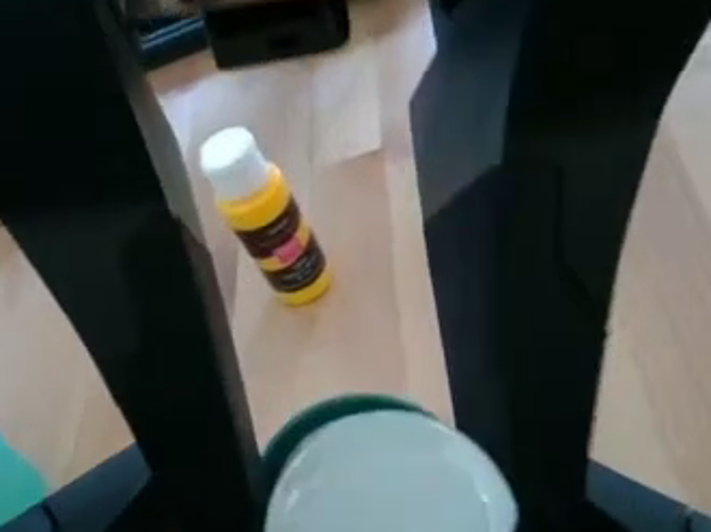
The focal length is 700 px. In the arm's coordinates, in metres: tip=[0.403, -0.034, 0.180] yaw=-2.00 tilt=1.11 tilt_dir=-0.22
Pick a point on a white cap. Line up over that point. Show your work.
White cap: pixel (388, 528)
Going straight down, the gripper lands at: (337, 449)
Error right in the image ≈ 0.011 m
Error up in the image ≈ -0.025 m
Image right, in the arm's axes = (cos(yaw), sin(yaw)) = (cos(-2.00), sin(-2.00)) = (-0.416, -0.909)
Image up, in the arm's axes = (-sin(yaw), cos(yaw)) = (0.909, -0.416)
Move = error right · image right + error up · image up = 0.011 · (-0.416, -0.909) + (-0.025) · (0.909, -0.416) = (-0.027, 0.000) m
New position = tip + move = (0.403, -0.034) + (-0.027, 0.000) = (0.376, -0.034) m
Length of the move = √((-0.027)² + 0.000²) = 0.027 m
Lined up to begin with (within 0.02 m)? 0.027 ≥ 0.02, so no
